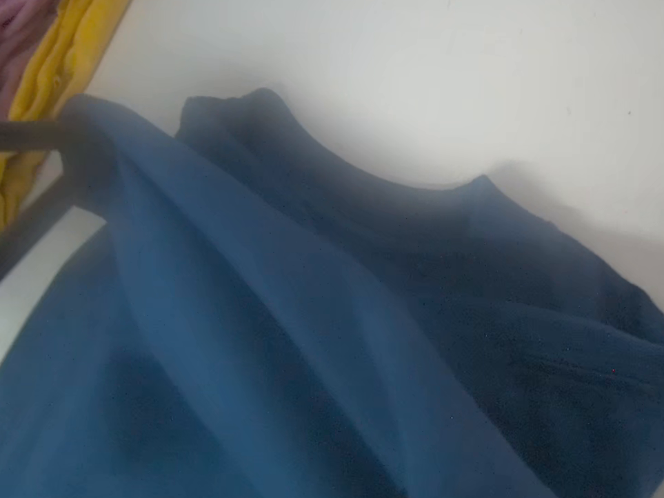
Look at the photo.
Question: Does pixel (72, 46) appear deeper in the image than pixel (501, 217)?
Answer: yes

Question: Looking at this photo, what's the depth of pixel (142, 98), in m? Reply in plain English.
Answer: It's about 0.301m away.

Question: How much distance separates the camera from pixel (414, 236), in m? Reply in plain English.
Answer: It's roughly 0.167m from the lens.

Question: Which is further into the scene, pixel (657, 411) or pixel (466, 243)? Reply in plain English.
Answer: Pixel (466, 243) sits farther back.

